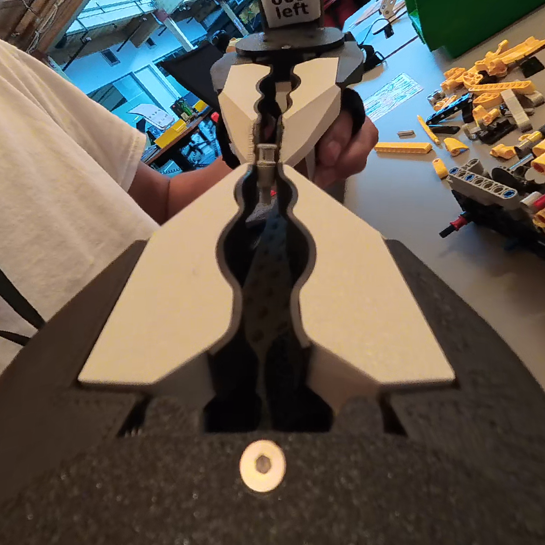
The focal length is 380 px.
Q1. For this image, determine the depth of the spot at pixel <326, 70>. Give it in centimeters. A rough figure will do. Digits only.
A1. 19

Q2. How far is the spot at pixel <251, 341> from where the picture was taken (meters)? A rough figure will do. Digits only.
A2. 0.29

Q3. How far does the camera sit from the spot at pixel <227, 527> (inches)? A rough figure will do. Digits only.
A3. 2

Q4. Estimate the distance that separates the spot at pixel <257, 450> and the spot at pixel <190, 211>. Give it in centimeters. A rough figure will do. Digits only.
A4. 7

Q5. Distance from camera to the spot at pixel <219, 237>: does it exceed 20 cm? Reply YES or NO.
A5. NO

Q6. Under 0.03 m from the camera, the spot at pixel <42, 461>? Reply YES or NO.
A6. NO

